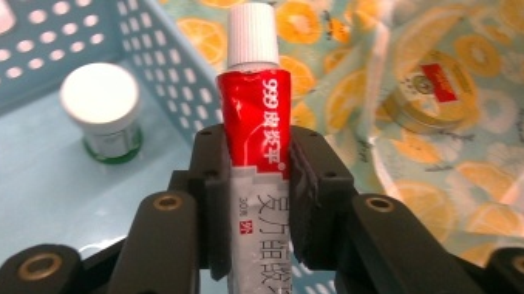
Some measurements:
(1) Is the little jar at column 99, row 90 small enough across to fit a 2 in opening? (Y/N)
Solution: Y
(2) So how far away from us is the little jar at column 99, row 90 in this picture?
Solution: 7.3 in
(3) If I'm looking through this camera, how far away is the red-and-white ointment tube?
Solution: 3.6 in
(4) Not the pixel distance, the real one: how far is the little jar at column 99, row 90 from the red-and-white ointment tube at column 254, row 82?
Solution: 4.9 in
